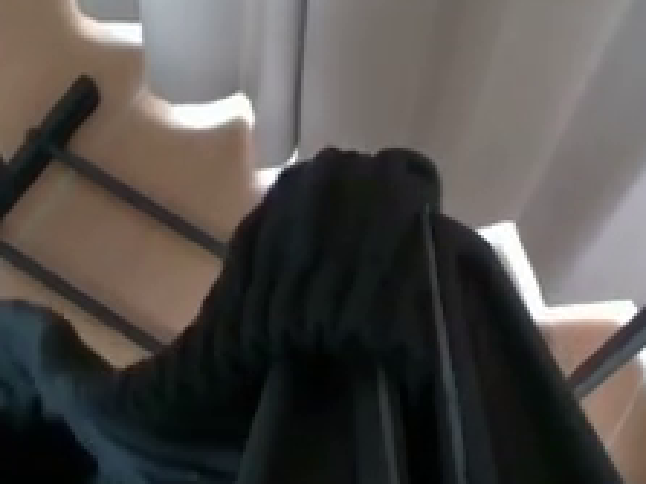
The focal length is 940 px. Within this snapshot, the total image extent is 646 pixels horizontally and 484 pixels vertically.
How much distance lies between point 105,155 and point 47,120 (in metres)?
0.09

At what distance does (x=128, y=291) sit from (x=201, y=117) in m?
0.30

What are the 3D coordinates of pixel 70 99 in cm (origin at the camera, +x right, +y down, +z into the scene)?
(-36.6, -20.6, 138.3)

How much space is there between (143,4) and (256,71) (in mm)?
171

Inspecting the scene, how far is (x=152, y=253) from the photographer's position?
1.33 meters

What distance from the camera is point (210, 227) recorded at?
1.36 metres

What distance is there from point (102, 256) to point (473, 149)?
0.54m

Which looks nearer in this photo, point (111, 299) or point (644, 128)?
point (644, 128)

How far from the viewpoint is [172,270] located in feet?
4.33

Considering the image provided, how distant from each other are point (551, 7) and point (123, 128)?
29.25 inches

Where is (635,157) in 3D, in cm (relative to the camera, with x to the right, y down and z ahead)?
(31.2, -8.4, 94.7)

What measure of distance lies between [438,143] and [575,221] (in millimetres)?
187

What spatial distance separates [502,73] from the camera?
96.5 cm

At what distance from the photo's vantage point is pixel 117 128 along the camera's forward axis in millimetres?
1413

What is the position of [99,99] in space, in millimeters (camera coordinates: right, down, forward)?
(-335, -212, 1427)

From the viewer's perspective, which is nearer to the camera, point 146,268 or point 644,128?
point 644,128

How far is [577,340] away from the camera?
1.31 m

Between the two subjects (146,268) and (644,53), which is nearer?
(644,53)

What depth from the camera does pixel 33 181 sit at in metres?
1.36

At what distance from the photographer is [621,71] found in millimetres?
924

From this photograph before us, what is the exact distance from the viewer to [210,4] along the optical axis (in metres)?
1.19
